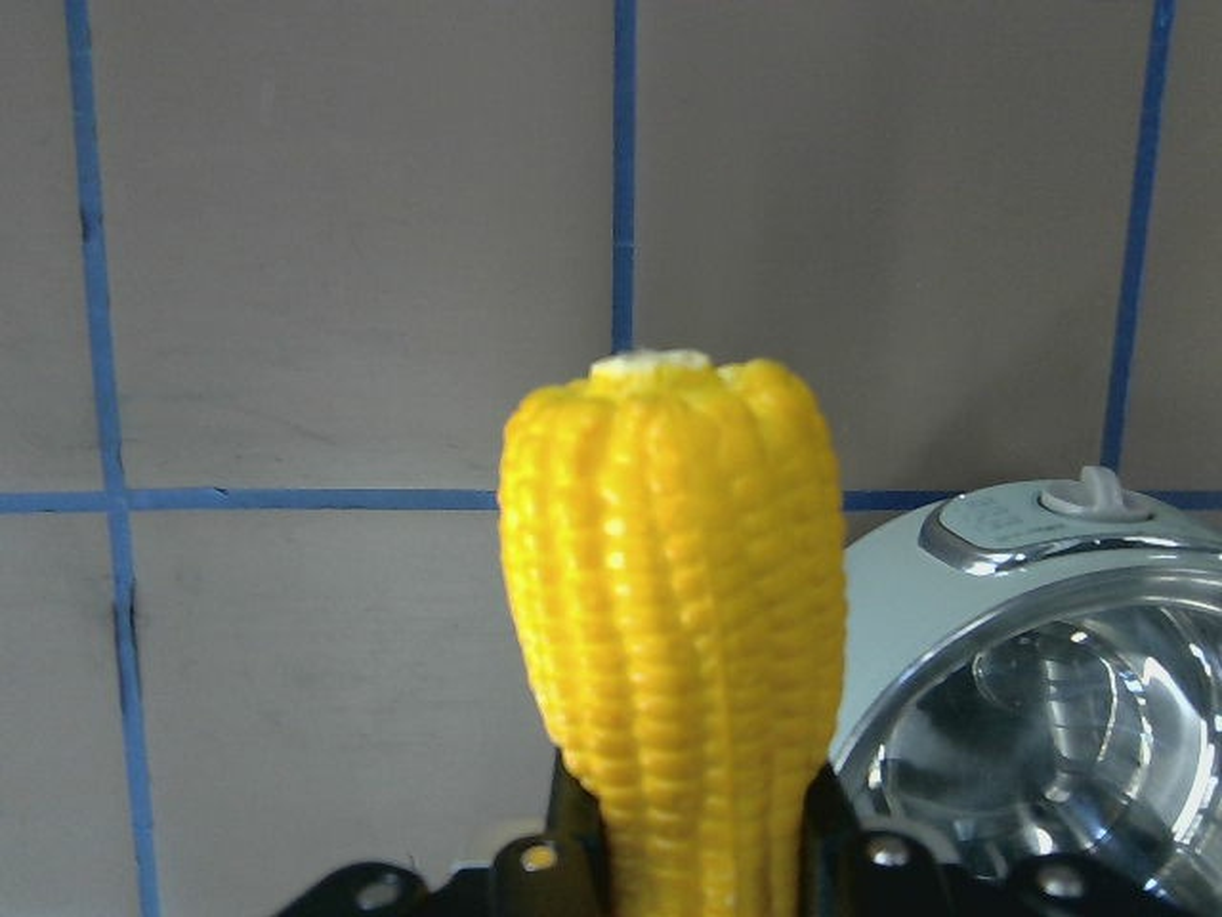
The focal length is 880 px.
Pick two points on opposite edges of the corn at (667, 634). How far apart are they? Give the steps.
Actual span ~ 4.7 cm
Endpoints: (518, 634), (842, 634)
Span in pixels = 842 - 518 = 324 px
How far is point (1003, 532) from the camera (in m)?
0.340
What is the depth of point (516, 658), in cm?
44.2
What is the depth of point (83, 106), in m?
0.391
